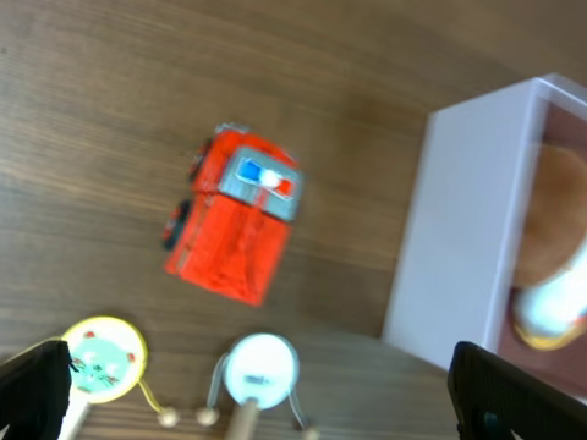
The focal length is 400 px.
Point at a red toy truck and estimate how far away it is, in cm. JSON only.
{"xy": [228, 226], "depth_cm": 20.1}
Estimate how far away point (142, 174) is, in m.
0.253
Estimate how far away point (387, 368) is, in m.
0.314
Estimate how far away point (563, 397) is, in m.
0.066
